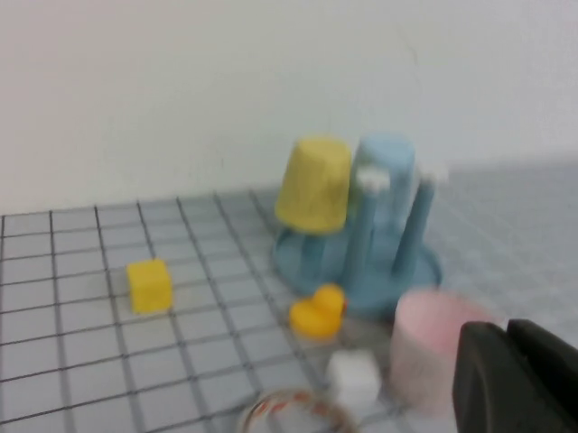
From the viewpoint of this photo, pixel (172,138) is 64.0 cm away.
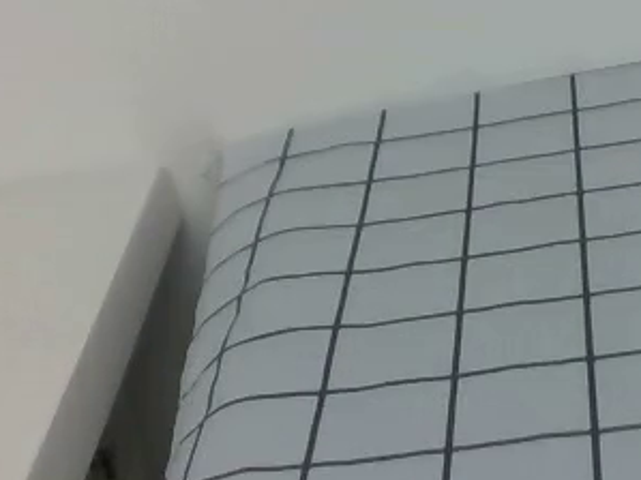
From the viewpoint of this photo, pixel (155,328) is 66.2 cm away.
